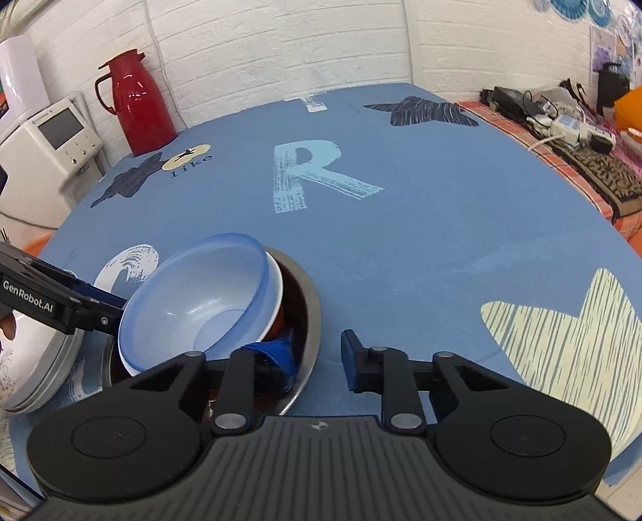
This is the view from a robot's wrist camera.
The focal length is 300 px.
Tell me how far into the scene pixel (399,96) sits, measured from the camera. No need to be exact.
23 in.
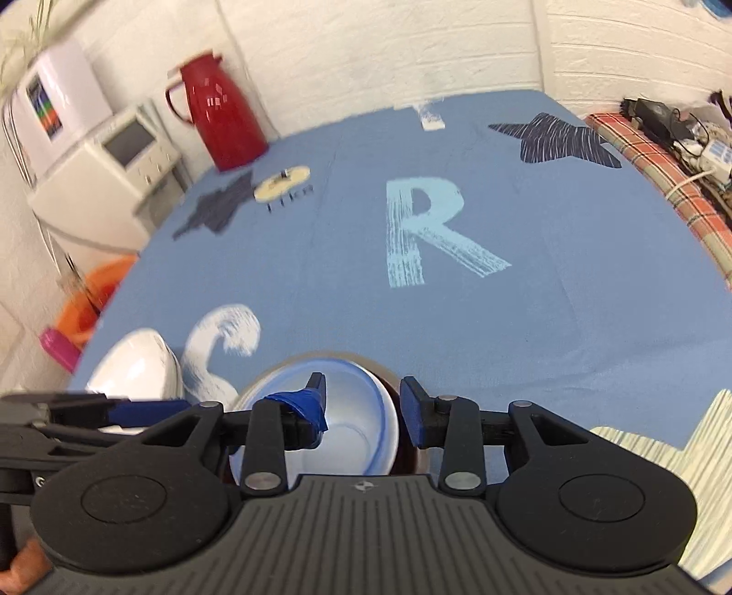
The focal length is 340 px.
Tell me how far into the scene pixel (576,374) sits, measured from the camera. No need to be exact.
8 in.
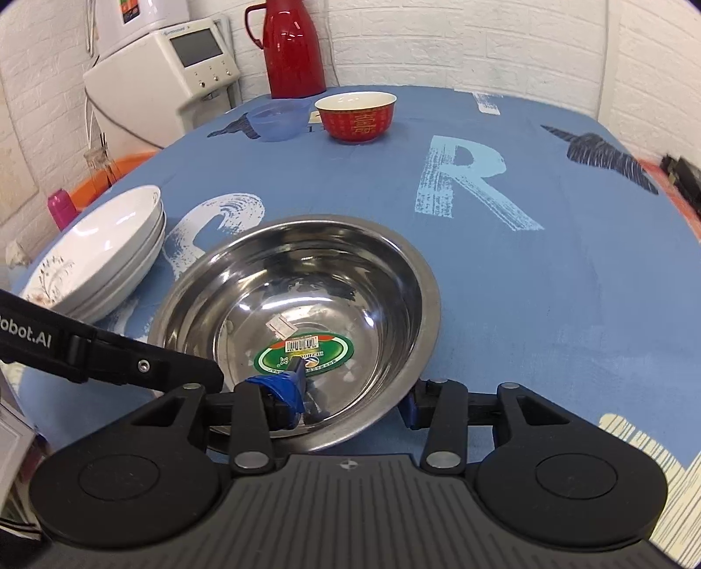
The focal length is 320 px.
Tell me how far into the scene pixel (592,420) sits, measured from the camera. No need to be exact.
5 in.
